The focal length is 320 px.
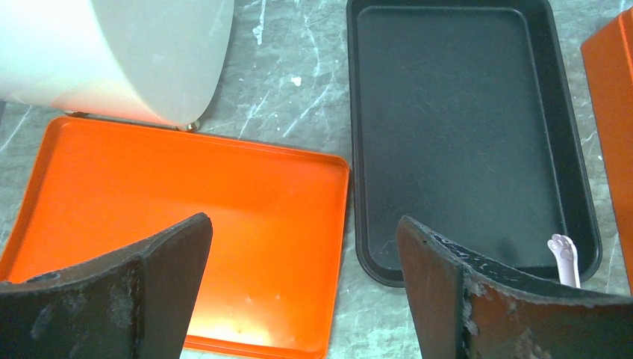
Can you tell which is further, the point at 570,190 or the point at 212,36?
the point at 570,190

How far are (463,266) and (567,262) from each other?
0.285 meters

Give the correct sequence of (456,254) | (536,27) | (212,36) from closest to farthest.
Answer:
(456,254) < (212,36) < (536,27)

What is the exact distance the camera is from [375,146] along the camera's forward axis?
0.353 m

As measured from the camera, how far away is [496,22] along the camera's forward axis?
0.396 meters

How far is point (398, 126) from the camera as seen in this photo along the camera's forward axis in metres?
0.360

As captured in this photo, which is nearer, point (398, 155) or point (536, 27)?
point (398, 155)

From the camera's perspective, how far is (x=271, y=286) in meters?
0.315

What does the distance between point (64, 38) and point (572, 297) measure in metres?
0.228

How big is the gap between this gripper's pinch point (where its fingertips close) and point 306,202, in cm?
18.6

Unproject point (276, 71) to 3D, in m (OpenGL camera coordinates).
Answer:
(-0.045, 0.127, -0.372)

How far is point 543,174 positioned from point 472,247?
0.118 meters

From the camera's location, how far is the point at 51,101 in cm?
24.0

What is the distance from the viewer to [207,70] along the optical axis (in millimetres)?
312

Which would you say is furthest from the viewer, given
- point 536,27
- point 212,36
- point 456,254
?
point 536,27

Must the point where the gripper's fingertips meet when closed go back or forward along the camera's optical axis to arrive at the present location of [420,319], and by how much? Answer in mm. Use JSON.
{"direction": "back", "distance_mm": 36}

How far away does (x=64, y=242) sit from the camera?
1.053 ft

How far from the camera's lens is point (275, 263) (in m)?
0.320

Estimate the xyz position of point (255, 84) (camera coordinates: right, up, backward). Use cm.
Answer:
(-6.8, 11.0, -36.8)

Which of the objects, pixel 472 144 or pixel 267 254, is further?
pixel 472 144

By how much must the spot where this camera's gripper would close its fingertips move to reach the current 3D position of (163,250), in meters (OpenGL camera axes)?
(-0.042, -0.004, 0.047)

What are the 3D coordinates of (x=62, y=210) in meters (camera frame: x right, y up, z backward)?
(-0.261, -0.030, -0.328)

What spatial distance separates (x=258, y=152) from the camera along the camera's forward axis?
34.8cm

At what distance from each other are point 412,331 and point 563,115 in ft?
0.924

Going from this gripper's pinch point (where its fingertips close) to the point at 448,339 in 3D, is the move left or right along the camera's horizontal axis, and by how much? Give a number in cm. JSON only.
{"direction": "right", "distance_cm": 4.3}

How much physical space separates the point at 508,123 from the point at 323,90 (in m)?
0.214

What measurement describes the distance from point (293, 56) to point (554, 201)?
33.1 centimetres
